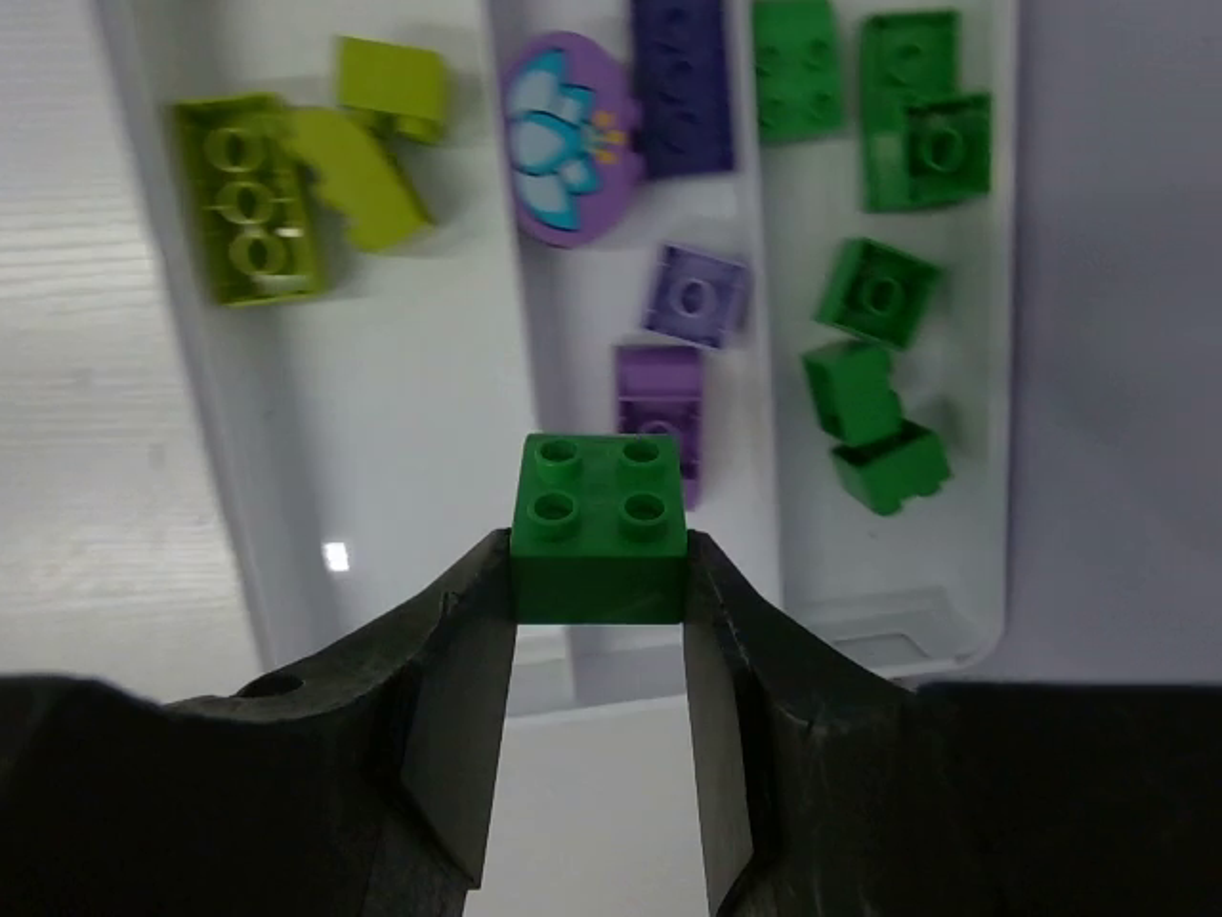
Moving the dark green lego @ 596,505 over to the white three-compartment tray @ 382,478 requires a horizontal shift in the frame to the left.
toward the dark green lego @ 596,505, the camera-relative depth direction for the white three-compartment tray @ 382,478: closer
